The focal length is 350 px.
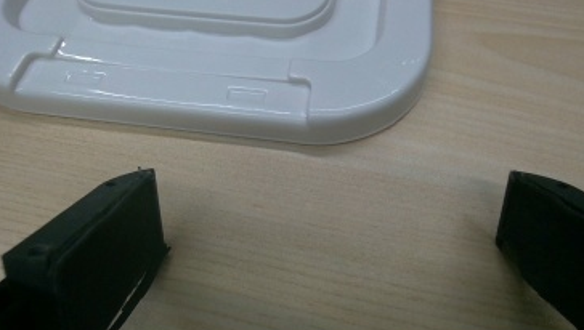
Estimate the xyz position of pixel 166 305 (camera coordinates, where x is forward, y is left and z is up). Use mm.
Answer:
(91, 32, -36)

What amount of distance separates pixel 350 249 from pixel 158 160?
0.210 ft

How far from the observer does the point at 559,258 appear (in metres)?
0.068

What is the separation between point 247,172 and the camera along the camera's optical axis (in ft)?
0.351

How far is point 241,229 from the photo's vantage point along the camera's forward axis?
9.9cm

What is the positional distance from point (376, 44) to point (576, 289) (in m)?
0.084

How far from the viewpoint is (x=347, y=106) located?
10.3 cm

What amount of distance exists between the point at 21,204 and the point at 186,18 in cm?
7.9

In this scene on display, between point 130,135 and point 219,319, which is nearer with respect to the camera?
point 219,319

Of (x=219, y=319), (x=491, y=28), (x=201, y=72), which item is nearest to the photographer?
(x=219, y=319)

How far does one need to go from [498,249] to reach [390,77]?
0.058 meters

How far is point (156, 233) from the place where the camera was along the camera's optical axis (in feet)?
0.262

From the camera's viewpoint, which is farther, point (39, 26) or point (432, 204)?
point (39, 26)

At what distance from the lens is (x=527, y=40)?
0.130 m

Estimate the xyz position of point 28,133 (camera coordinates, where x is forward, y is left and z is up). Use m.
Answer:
(0.114, 0.086, 0.010)

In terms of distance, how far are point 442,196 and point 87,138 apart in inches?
4.43

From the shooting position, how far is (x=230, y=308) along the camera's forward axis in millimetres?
90

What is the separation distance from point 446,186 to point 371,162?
0.023 m

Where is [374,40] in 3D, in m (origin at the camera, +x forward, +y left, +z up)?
(0.116, -0.028, 0.042)

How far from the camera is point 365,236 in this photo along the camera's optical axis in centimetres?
9.8

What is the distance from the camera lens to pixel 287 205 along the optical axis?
0.102m

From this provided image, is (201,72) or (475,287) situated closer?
(475,287)

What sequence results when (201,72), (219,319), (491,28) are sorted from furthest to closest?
(491,28), (201,72), (219,319)
